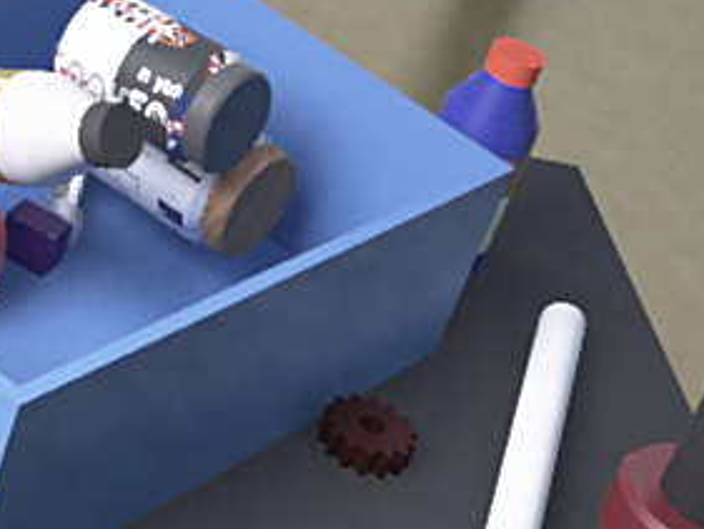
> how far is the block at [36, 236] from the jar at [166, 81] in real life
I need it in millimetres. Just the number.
113
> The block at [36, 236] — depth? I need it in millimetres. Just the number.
1166
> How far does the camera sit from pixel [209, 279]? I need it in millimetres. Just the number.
1228
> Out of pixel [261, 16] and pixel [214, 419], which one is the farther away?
pixel [261, 16]
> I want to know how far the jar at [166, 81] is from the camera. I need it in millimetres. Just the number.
1118
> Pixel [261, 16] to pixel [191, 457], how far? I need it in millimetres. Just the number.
288
